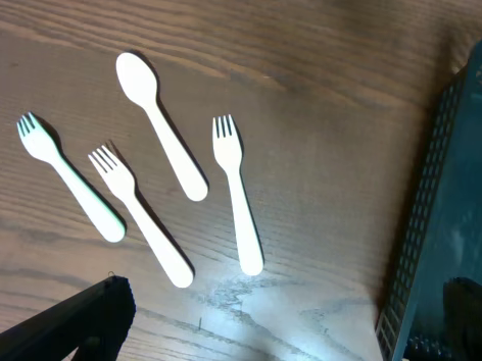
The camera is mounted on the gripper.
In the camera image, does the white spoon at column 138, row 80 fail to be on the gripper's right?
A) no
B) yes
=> B
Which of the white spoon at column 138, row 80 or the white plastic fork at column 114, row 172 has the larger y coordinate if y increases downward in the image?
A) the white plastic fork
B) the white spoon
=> A
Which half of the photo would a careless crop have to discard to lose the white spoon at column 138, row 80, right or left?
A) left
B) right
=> A
